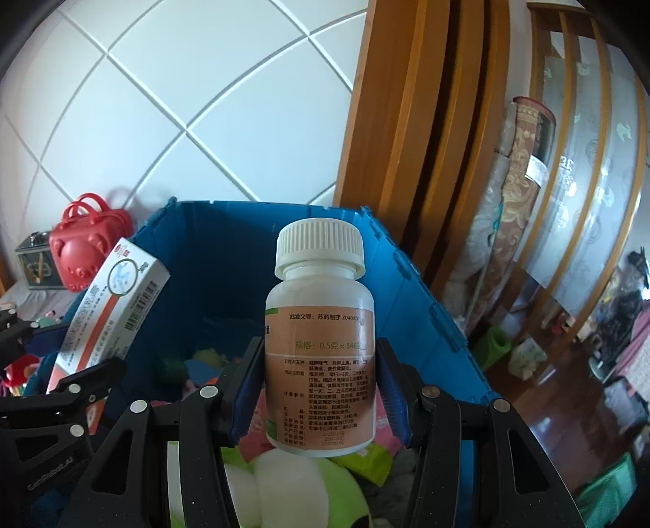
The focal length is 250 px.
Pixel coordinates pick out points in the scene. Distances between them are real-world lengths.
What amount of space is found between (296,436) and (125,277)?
132mm

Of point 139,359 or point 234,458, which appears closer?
point 234,458

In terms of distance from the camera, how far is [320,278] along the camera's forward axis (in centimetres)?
10.0

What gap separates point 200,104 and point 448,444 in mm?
750

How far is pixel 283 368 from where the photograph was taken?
9.2 cm

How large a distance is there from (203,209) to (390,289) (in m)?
0.383

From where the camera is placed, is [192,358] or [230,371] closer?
[230,371]

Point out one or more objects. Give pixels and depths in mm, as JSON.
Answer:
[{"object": "upright white pill bottle", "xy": [319, 362], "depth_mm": 89}]

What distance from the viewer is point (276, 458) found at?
16.2 cm

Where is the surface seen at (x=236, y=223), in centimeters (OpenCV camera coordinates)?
(-17.0, -10.8, 48.0)

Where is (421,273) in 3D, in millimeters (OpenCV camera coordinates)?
(355, -13, 828)

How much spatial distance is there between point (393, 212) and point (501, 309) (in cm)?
92.0

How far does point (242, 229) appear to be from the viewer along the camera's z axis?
0.487 metres

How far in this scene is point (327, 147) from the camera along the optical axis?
0.649 meters

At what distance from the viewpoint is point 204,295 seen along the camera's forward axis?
55.2cm

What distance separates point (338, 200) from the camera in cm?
65.6

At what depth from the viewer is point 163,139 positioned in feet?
1.672

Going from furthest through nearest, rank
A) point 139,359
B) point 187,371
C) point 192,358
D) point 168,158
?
1. point 168,158
2. point 192,358
3. point 187,371
4. point 139,359
